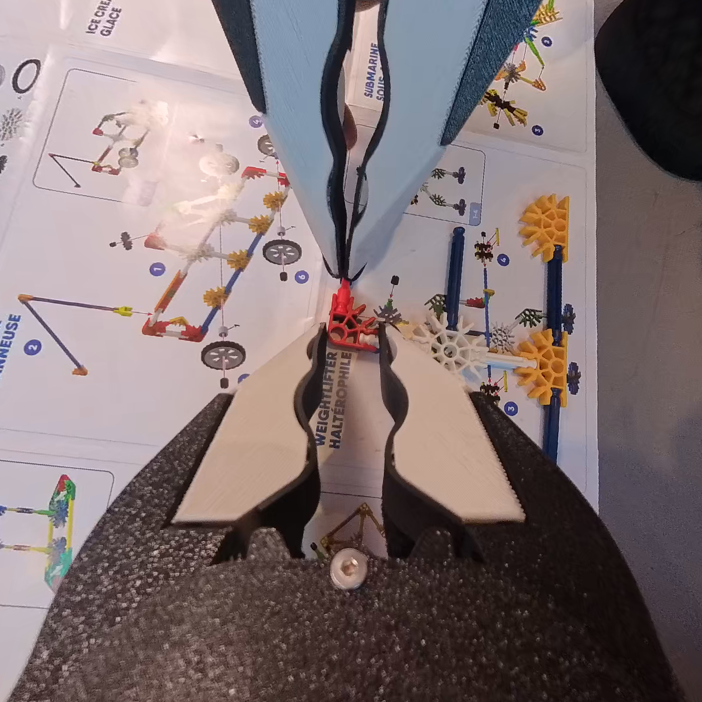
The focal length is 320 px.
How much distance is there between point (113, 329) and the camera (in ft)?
0.482

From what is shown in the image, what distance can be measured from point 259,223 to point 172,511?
137 mm

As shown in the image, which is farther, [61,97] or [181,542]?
[61,97]

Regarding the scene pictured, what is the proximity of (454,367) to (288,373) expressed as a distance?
85 millimetres

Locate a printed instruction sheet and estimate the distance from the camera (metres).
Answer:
(97,394), 0.140 metres

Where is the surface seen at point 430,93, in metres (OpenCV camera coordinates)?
(0.023, -0.075, 0.097)

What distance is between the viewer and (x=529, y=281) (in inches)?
6.68

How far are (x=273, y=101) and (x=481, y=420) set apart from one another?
11.5 centimetres

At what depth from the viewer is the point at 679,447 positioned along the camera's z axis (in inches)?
6.16

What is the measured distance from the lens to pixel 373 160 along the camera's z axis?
0.111 m

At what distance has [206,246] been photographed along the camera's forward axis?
0.521 feet

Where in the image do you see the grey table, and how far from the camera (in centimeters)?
[663, 353], 16.7 centimeters

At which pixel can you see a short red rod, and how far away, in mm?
(344,294), 153 mm

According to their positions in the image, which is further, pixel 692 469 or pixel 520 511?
pixel 692 469

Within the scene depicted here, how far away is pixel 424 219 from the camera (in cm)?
17.2

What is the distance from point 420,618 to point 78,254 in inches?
7.47

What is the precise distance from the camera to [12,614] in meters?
0.121

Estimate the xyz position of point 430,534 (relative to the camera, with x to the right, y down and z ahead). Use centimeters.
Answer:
(1.5, 3.4, 5.9)

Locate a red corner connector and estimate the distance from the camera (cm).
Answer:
(348, 323), 15.5 cm

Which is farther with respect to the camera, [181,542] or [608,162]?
[608,162]

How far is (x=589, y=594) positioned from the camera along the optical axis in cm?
5.0
